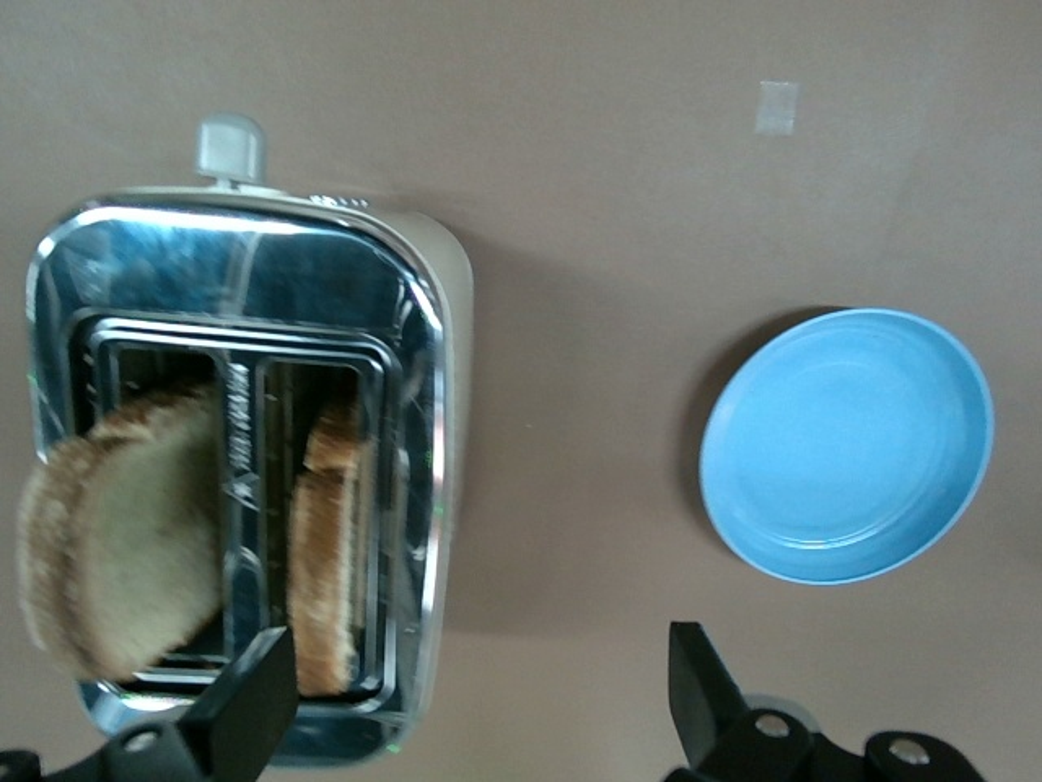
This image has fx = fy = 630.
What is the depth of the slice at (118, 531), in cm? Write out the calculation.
Physical size ≈ 9.8 cm
Edges: (116, 411), (121, 679)
Size in the image = √((121 - 116)² + (679 - 411)²) = 268 px
Depth = focal length · physical size / size in the image = 630 · 9.8 / 268 = 23.0 cm
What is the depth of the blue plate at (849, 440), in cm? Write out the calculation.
Physical size ≈ 20.0 cm
Edges: (738, 555), (955, 338)
Size in the image = √((955 - 738)² + (555 - 338)²) = 307 px
Depth = focal length · physical size / size in the image = 630 · 20.0 / 307 = 41.0 cm
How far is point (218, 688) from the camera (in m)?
0.121
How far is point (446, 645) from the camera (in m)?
0.481
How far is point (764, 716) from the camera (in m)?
0.108
